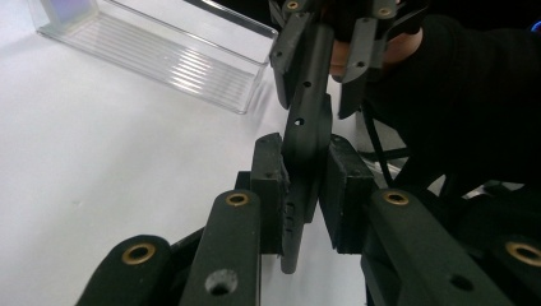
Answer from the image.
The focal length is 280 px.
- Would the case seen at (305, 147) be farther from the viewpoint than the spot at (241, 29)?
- Nope
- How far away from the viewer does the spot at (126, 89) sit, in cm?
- 29.8 cm
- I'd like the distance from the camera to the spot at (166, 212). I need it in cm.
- 22.8 cm
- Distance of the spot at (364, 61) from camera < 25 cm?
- Yep
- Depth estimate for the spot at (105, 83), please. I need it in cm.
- 29.3 cm
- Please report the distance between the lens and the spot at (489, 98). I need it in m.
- 0.279 m
